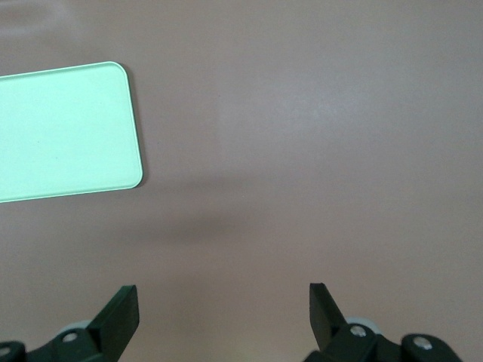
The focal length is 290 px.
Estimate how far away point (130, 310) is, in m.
0.139
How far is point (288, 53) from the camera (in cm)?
57.6
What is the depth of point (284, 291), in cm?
65.5
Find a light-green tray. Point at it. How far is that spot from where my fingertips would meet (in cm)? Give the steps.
Where the fingertips would meet: at (224, 288), depth ≈ 16.4 cm
Light-green tray: at (69, 139), depth ≈ 62.7 cm
Forward = object depth - fingertip depth = 62.7 - 16.4 = 46.3 cm
Right of the fingertips ≈ -36.5 cm
Down from the fingertips ≈ -15.3 cm
Straight-line distance = √(forward² + right² + down²) = √(46.3² + (-36.5)² + (-15.3)²) = 60.9 cm
